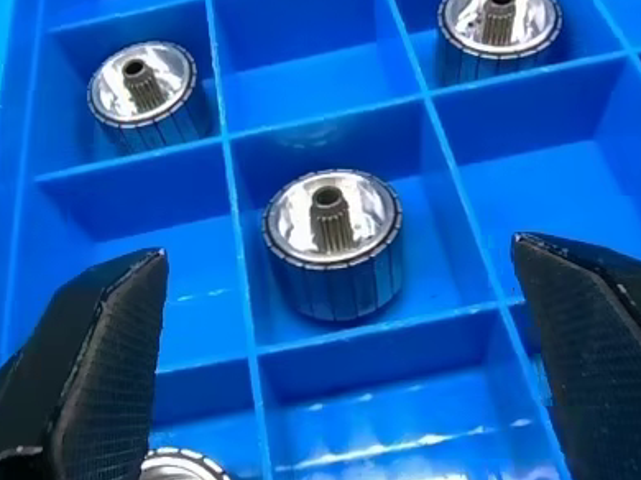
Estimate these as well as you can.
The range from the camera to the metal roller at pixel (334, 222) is 6.1 in.
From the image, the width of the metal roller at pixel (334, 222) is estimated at 1.3 in.
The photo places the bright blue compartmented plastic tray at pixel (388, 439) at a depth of 5.9 in.
